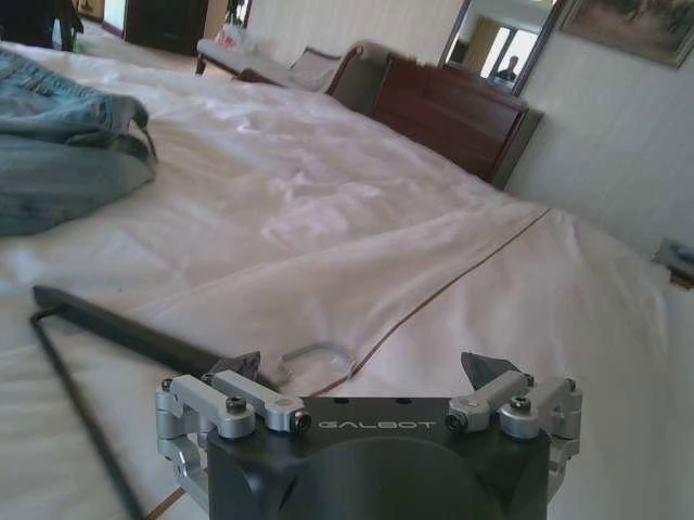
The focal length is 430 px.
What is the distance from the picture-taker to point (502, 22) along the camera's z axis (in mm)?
3173

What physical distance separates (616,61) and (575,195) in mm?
928

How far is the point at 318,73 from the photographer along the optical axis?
3550 mm

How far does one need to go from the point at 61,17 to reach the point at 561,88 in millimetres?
3745

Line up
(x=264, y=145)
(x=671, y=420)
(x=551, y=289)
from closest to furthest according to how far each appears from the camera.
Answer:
(x=671, y=420), (x=551, y=289), (x=264, y=145)

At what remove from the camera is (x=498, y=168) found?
118.19 inches

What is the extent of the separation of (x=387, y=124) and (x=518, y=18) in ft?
3.95

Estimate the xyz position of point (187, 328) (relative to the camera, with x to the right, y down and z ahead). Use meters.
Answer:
(-0.151, 0.066, 0.414)

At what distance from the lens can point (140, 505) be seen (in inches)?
10.57

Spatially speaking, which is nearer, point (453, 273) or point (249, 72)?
point (453, 273)

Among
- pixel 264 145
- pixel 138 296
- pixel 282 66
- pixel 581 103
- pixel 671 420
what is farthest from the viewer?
pixel 282 66

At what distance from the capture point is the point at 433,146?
3206mm

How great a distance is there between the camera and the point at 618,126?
115.05 inches

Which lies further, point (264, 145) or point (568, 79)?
point (568, 79)

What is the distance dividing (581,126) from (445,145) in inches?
38.61

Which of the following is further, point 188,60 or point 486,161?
point 188,60

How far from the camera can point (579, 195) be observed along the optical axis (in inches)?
124.22

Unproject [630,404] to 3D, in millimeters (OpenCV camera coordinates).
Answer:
(346, 172, 503)

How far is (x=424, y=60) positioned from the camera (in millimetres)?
3604

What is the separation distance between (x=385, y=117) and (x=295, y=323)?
10.497 ft

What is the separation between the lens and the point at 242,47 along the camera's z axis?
4069 millimetres

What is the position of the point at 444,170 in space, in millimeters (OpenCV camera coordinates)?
(376, -336, 1560)

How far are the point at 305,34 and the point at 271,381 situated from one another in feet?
14.87
